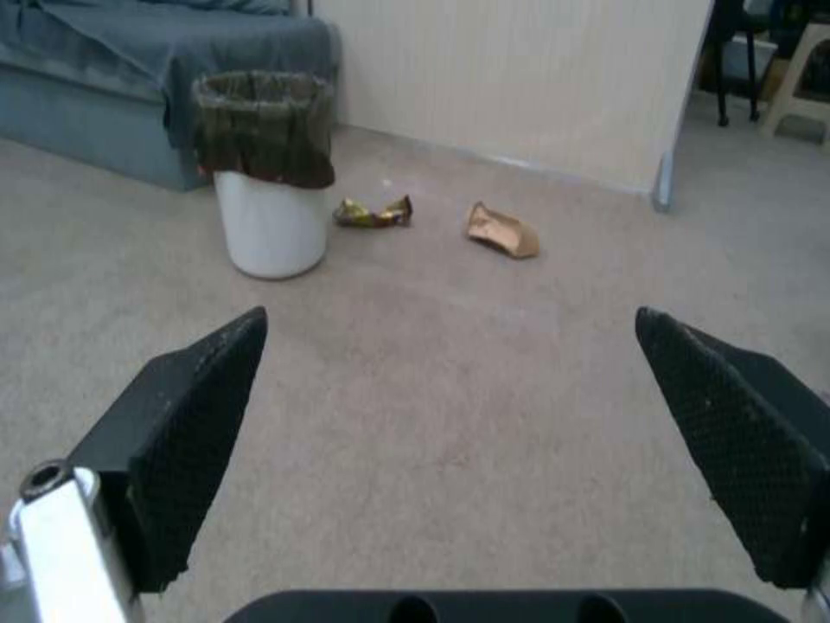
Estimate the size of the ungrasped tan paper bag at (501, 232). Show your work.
Physical size ≈ 18.9 cm
Edges: (469, 217), (539, 250)
Apparent size = √((539 - 469)² + (250 - 217)²) = 77 px
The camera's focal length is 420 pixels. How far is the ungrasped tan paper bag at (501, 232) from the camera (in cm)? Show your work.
Depth = focal length · physical size / apparent size = 420 · 18.9 / 77 = 103.1 cm
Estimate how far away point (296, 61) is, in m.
1.411
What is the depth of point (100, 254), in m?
0.882
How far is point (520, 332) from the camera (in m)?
0.810
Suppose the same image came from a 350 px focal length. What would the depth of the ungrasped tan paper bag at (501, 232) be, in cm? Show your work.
Depth = focal length · physical size / apparent size = 350 · 18.9 / 77 = 85.9 cm
